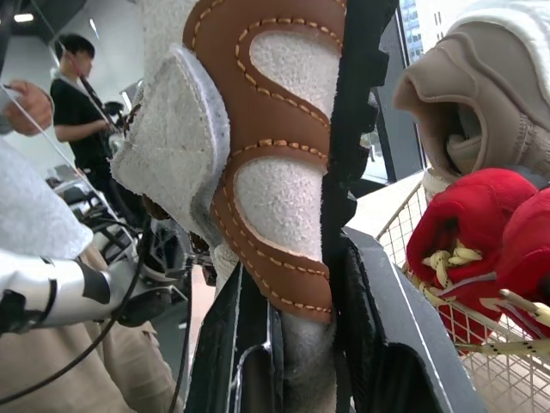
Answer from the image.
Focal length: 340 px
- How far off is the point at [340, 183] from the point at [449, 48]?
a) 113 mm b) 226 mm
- b)
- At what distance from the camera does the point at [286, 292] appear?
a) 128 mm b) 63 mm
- b)
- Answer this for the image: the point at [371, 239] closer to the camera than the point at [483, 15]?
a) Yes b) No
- a)
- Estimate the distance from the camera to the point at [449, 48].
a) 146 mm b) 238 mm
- b)
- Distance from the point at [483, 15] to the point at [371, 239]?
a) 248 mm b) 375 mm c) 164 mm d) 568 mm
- a)
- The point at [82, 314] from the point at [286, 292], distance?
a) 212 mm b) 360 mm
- b)
